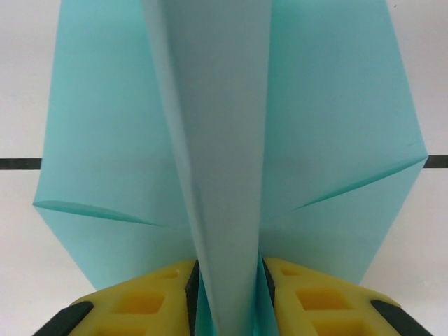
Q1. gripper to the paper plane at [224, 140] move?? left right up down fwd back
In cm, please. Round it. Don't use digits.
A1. Zero centimetres left, four centimetres up, one centimetre forward

